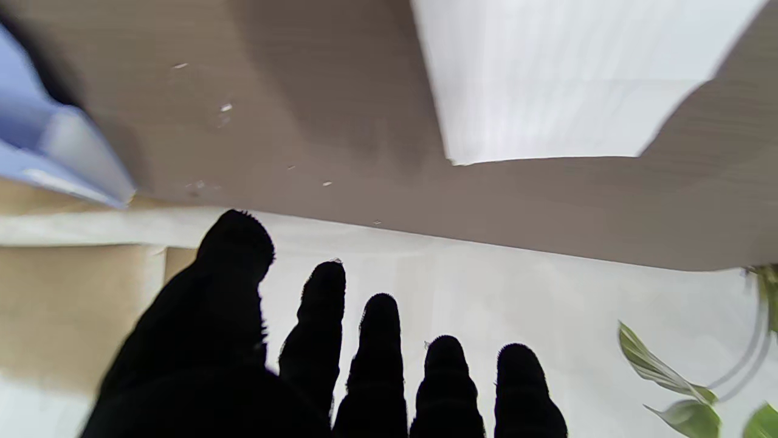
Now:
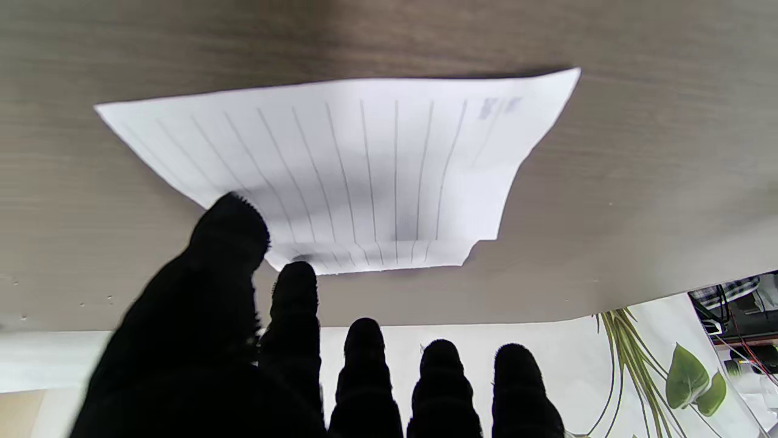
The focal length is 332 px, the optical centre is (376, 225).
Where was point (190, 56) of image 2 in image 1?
out of view
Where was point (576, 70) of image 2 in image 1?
out of view
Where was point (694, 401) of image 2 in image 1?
out of view
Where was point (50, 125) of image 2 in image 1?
out of view
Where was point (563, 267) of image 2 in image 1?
[745, 174]
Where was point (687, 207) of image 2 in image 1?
out of view
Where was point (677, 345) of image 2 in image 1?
out of view
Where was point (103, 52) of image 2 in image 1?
out of view
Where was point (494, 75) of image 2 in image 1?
out of view
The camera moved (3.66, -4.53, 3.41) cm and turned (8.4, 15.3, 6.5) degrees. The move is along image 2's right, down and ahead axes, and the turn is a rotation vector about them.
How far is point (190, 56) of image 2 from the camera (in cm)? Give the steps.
In image 1: out of view, so can't triangulate
Depth by eye ≈ 6.3 cm
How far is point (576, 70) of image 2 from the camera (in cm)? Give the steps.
In image 1: out of view, so can't triangulate
Depth by eye ≈ 7.0 cm
